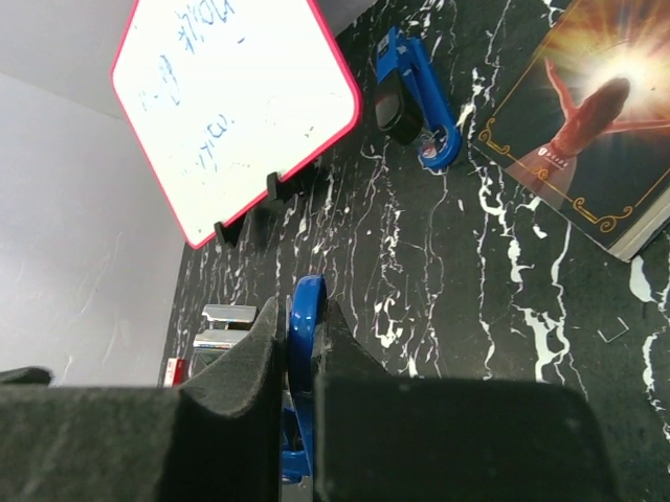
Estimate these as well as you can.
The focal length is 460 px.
Next: the point at (601,294) or the point at (512,319), which is closer to the camera? -> The point at (601,294).
Is the point at (19,432) nearer to the point the photo was taken from than the point at (632,59)? Write 1 for yes and 0 for no. -> 1
Report the depth value at the point at (374,131). Report lengths in cm. -> 45.4 centimeters.
How much deeper does the point at (206,30) sit in the image than the point at (429,209)? Report lengths in cm. -> 12.2 centimeters.
